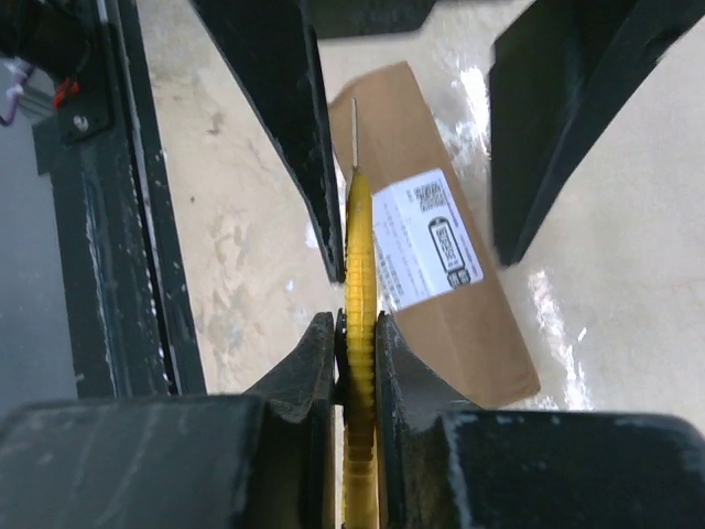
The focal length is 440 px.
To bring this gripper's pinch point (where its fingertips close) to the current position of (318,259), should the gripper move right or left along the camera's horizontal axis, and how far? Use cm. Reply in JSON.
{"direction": "left", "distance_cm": 3.6}

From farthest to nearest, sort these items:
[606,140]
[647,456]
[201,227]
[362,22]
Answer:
[201,227] → [606,140] → [362,22] → [647,456]

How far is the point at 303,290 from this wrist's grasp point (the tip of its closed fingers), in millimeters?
237

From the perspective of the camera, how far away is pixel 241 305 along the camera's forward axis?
0.400 meters

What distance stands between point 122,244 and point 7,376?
0.209m

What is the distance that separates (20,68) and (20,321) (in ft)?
0.997

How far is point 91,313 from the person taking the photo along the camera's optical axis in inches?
17.61

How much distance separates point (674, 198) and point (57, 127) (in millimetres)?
607

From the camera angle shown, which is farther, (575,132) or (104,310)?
(104,310)

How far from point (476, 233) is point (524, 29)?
153 millimetres

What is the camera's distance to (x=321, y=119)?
0.328 feet

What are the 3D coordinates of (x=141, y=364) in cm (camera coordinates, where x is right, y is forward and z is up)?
(-21.7, 42.6, -9.2)

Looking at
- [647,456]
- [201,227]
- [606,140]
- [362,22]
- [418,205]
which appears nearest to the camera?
[647,456]

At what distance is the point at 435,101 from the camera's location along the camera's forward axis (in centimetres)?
35.8

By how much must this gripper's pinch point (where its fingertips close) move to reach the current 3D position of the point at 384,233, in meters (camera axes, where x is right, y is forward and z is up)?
(0.017, 0.130, 0.042)

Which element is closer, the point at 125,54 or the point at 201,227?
the point at 201,227

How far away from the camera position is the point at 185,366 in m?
0.416

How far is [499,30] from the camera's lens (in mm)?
346

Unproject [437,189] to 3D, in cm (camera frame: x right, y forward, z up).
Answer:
(4.8, 27.2, 5.2)

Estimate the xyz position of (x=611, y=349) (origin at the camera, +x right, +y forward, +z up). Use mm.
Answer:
(176, 302, -55)

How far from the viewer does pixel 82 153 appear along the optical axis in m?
0.474

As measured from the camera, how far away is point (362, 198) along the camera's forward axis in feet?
0.446

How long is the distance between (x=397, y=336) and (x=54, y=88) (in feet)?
1.851

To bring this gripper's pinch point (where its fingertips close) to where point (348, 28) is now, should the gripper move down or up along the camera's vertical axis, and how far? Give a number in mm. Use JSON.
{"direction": "up", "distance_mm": 93}

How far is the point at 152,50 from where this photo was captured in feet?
1.523

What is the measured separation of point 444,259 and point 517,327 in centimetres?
5.8

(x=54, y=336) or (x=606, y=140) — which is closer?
(x=606, y=140)
